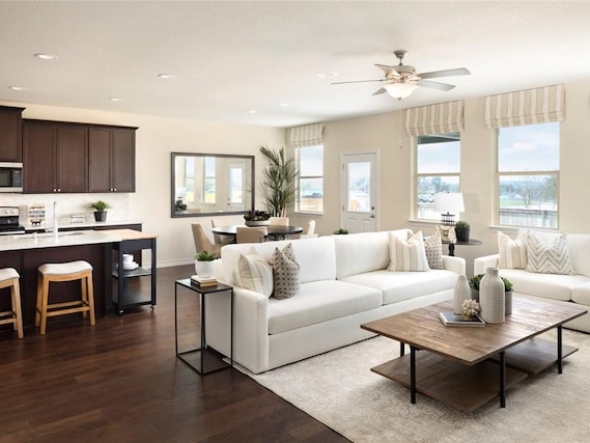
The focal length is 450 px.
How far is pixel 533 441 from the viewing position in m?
2.46

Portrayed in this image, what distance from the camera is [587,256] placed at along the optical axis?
188 inches

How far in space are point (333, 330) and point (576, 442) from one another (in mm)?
1833

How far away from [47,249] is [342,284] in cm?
300

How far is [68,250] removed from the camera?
4784mm

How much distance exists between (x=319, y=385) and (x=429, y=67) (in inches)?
129

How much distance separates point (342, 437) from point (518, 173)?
15.4ft

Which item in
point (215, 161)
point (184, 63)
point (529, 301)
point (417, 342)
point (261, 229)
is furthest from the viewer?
point (215, 161)

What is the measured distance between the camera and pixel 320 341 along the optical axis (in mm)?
3707

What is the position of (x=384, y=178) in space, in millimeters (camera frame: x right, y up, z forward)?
(1488, 709, 7529)

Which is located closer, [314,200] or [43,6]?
[43,6]

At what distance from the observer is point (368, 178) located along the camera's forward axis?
25.7 ft

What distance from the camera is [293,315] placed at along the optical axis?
138 inches

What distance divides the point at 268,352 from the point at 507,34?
312cm

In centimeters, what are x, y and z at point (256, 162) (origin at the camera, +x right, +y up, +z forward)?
(-77, 119, 913)

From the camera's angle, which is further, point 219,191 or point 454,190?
point 219,191

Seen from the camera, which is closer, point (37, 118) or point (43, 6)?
point (43, 6)

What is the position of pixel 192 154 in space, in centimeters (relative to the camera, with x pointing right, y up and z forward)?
(-186, 122, 823)

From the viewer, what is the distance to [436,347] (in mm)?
2743

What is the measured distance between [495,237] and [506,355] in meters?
3.05

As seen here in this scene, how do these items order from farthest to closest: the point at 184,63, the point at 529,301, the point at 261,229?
the point at 261,229 → the point at 184,63 → the point at 529,301

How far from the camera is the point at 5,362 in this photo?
3.63 meters

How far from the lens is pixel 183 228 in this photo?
823 centimetres
